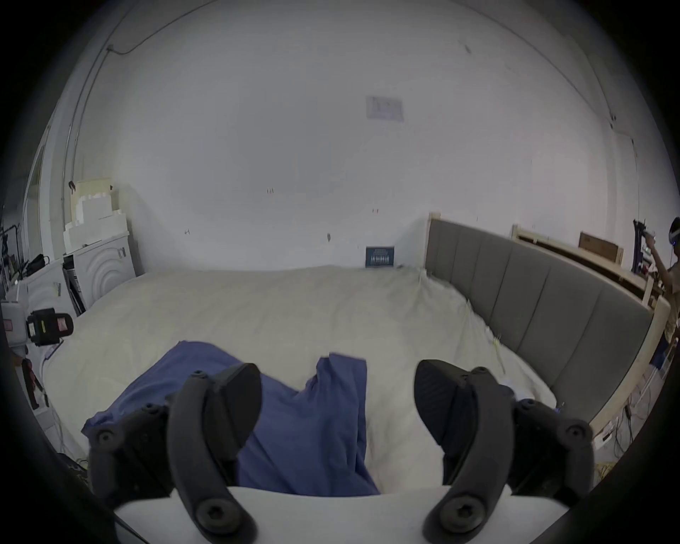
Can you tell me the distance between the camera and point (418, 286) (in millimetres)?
867

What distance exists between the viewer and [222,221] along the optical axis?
110.5 centimetres

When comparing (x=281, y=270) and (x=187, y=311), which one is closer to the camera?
(x=187, y=311)

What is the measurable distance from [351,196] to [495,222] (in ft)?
3.583

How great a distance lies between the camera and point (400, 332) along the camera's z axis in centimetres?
58.2

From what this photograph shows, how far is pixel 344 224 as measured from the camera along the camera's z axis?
1.158 m

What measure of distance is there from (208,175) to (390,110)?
1183 millimetres

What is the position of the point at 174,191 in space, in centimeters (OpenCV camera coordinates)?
(-114.6, -55.7, 100.4)

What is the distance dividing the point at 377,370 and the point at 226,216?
3.882ft

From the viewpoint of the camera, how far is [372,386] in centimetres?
41.0

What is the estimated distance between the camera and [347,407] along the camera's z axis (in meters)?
0.354

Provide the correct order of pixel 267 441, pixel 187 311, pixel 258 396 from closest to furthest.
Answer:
pixel 258 396 < pixel 267 441 < pixel 187 311

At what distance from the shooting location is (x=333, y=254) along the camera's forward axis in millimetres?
1215

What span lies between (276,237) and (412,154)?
96.4cm

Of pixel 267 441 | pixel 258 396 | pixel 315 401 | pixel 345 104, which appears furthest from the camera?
pixel 345 104

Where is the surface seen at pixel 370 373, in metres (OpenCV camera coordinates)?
(0.073, 0.245, 0.448)

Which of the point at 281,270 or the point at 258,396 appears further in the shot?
the point at 281,270

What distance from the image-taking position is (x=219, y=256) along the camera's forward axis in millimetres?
1176

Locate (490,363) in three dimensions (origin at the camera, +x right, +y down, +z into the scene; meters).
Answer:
(0.406, 0.248, 0.410)

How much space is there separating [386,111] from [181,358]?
58.73 inches

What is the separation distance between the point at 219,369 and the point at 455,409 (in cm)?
53.4

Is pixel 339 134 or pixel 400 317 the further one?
pixel 339 134

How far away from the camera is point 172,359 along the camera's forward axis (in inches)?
16.13
